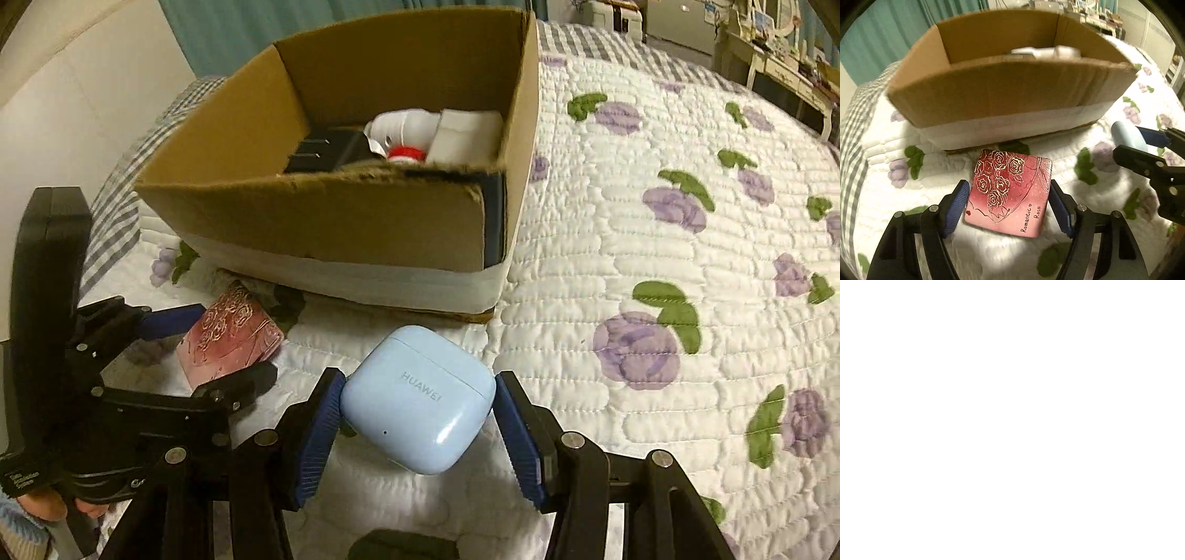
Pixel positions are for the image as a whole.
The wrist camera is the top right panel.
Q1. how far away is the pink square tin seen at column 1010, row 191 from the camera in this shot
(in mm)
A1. 102 millimeters

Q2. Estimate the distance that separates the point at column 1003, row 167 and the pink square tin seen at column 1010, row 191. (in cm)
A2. 2.1 centimeters

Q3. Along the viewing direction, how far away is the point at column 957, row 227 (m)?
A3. 0.107 meters

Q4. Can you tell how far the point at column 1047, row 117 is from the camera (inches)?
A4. 4.4 inches

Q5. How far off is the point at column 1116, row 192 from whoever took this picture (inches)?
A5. 4.4 inches

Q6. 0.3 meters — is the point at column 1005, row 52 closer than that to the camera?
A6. yes

